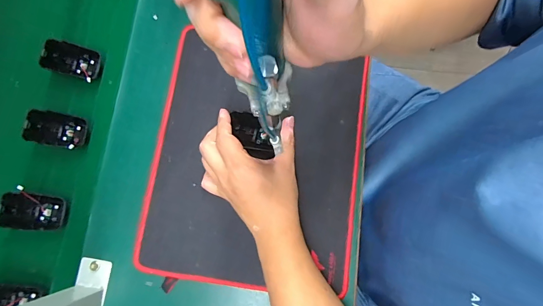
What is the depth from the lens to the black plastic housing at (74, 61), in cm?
43.2
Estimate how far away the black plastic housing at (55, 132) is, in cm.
41.3
